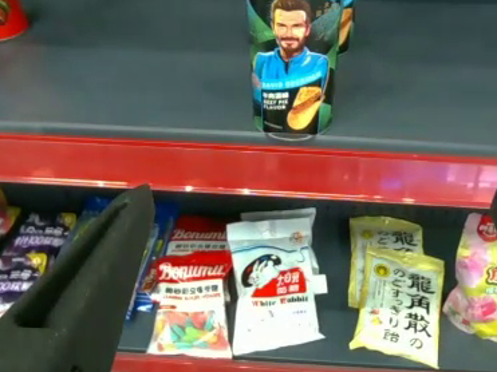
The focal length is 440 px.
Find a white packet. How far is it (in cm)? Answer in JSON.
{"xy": [268, 242], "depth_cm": 74.9}
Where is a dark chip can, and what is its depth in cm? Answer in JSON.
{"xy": [295, 0], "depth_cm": 27.0}
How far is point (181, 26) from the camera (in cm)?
50.4
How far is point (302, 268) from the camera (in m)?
0.724
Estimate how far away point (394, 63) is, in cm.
44.4
